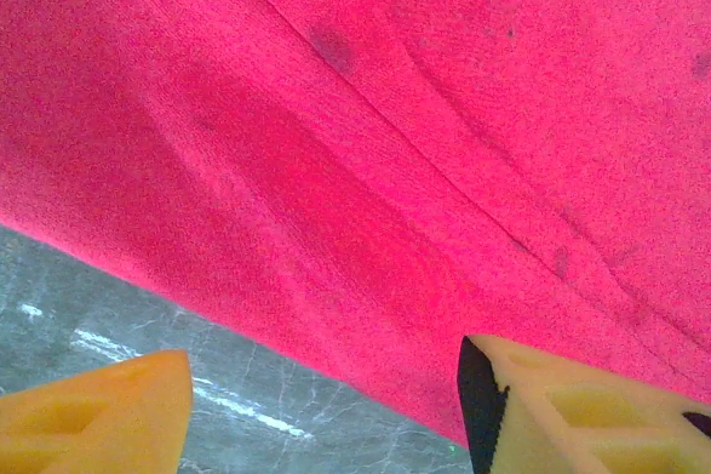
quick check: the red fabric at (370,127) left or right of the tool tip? right
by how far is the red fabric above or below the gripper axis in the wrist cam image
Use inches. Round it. up 1
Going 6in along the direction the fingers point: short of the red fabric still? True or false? False
